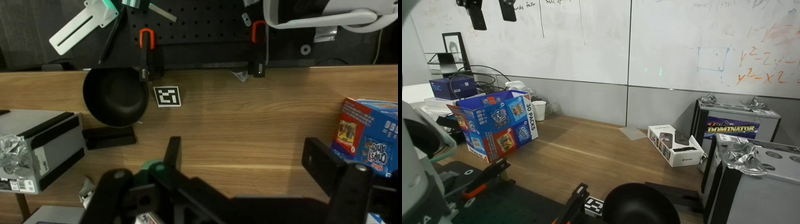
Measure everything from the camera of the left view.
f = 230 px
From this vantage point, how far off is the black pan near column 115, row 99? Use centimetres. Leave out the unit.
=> 65
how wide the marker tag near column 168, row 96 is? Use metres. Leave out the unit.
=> 0.07
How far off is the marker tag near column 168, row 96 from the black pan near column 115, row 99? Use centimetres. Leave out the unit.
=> 16
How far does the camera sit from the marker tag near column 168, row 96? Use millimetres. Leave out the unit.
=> 621
